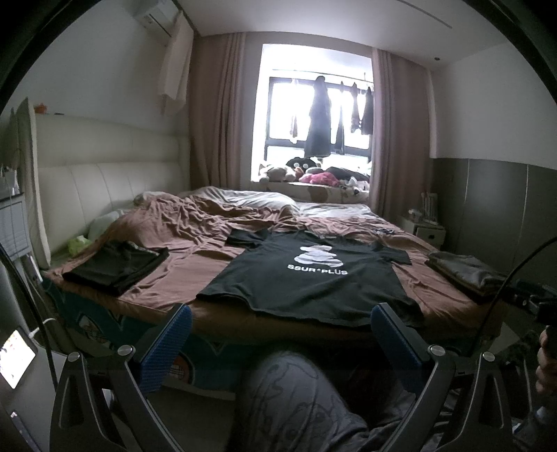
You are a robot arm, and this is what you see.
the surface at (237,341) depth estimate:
35.3 cm
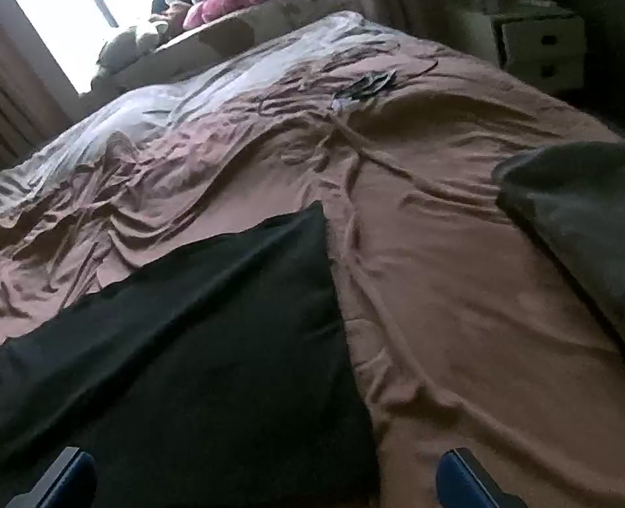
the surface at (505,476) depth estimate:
23.2 cm
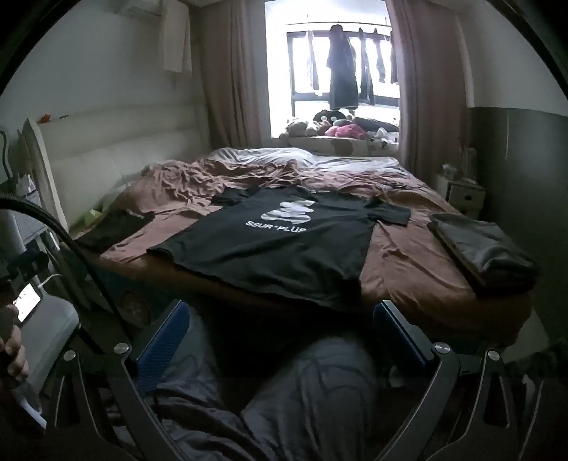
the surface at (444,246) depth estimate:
52.1 cm
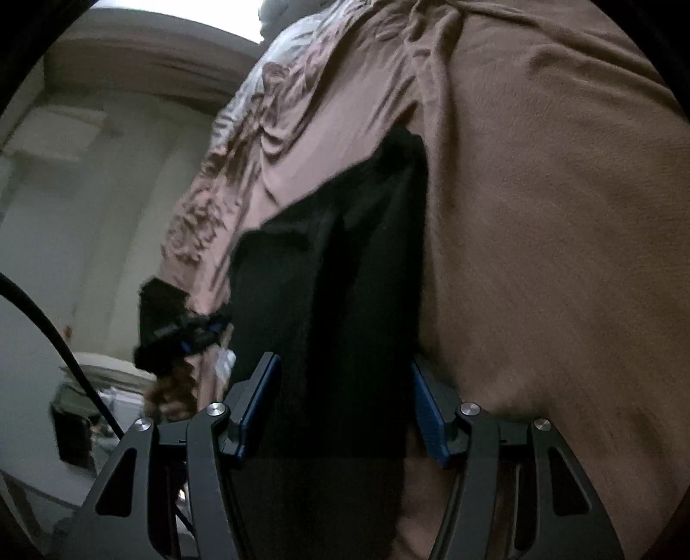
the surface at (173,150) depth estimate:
117.7 cm
